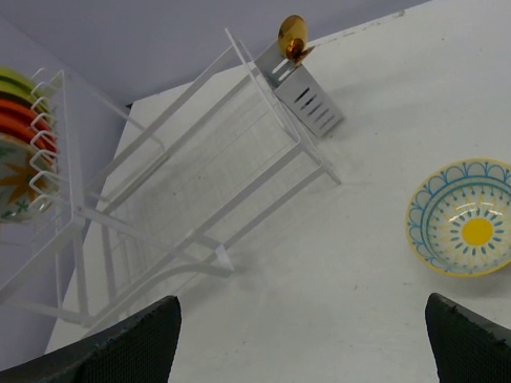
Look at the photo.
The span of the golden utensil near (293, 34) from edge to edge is 3.1 centimetres.
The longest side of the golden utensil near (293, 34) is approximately 4.6 centimetres.
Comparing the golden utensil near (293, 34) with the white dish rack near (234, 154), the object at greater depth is the white dish rack.
